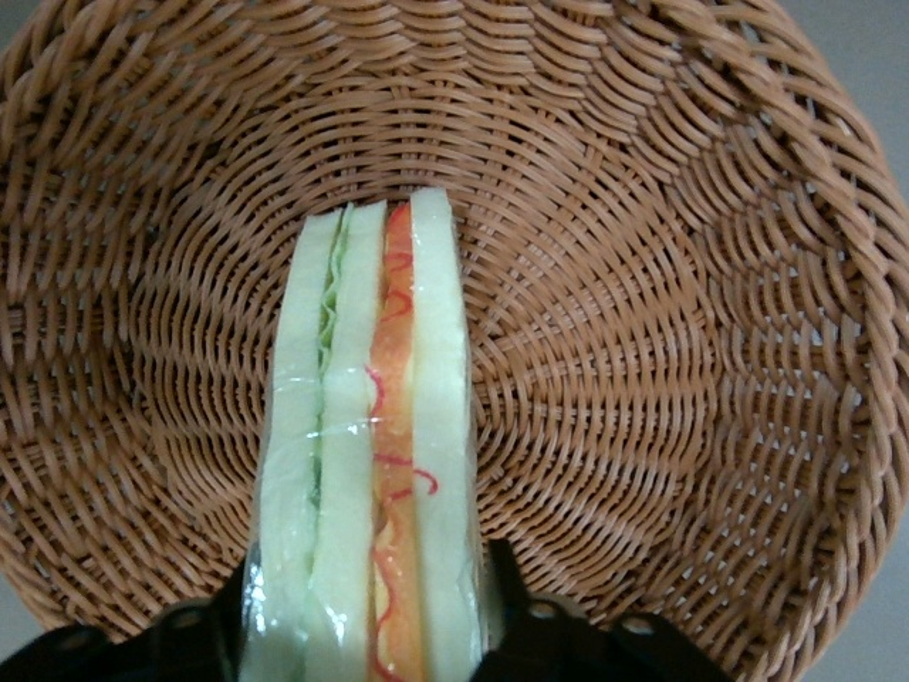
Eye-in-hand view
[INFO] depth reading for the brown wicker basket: 18.2 cm
